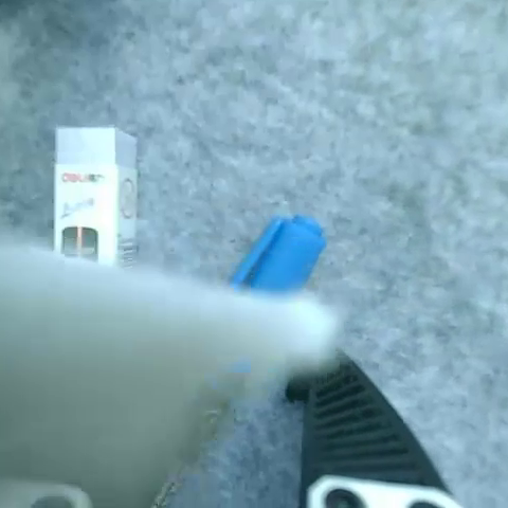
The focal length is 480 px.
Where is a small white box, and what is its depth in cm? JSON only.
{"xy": [96, 197], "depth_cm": 11.1}
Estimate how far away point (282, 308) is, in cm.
12.2
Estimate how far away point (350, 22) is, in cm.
10.8
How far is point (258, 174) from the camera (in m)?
0.116
